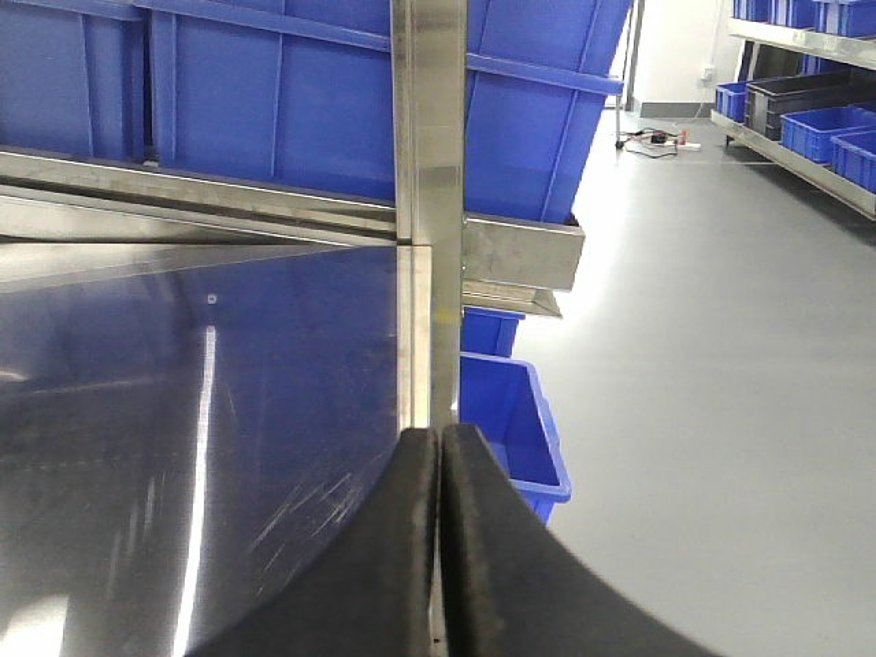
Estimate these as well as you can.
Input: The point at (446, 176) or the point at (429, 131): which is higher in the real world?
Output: It's the point at (429, 131).
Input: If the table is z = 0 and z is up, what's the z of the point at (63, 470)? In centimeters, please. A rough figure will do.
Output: It's 0 cm up.
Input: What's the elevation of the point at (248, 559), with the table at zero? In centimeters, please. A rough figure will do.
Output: It's 0 cm up.
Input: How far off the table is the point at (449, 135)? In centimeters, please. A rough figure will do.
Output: Its height is 11 cm.
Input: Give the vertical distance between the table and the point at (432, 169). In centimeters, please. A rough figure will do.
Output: It's 7 cm up.
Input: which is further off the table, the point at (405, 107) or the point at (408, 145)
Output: It's the point at (405, 107).
